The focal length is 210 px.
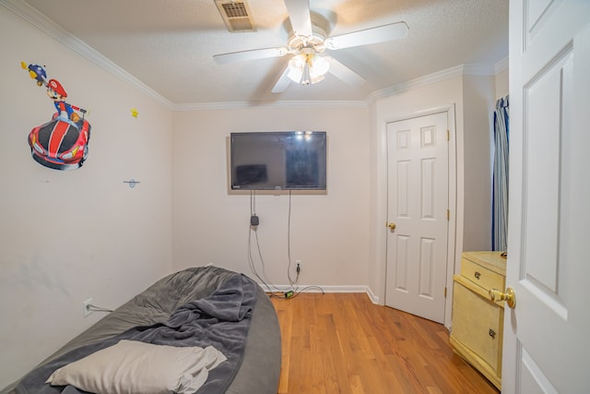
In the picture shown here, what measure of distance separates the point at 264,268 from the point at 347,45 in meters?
2.50

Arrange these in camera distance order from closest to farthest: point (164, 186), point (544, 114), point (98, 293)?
point (544, 114), point (98, 293), point (164, 186)

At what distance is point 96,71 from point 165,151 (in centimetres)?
104

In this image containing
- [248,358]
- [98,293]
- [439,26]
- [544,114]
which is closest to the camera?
[544,114]

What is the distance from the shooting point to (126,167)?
2123 millimetres

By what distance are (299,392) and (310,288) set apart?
140 centimetres

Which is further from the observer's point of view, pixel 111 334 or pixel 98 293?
pixel 98 293

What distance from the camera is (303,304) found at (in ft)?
8.15

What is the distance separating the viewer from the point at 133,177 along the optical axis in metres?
2.21

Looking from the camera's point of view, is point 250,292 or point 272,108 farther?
point 272,108

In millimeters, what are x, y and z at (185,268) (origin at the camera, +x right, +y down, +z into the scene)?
(-1457, 947, 2855)

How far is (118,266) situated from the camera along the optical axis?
202cm

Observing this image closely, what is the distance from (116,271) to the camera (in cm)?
200

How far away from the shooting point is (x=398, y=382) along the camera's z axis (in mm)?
1479

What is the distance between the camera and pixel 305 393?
1.39 m

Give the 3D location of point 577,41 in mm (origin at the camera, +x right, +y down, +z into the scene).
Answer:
(647, -357, 490)

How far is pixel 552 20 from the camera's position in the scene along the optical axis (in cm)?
58

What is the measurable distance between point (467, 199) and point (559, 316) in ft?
5.61

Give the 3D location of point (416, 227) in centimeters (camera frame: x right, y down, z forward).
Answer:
(127, 32, 224)

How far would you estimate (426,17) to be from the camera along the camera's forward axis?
139 centimetres

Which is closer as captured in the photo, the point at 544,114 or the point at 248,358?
the point at 544,114

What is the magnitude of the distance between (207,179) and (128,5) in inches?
70.7

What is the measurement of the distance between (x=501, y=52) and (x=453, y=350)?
246 cm
